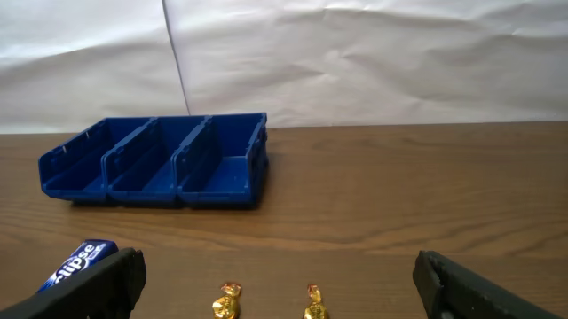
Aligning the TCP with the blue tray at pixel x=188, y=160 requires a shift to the left.
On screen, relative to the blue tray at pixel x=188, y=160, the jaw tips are lower.
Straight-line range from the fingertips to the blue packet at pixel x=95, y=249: 12.0 inches.
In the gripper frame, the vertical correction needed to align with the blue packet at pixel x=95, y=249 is 6.3 inches down.
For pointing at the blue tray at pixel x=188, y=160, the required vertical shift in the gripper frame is down.
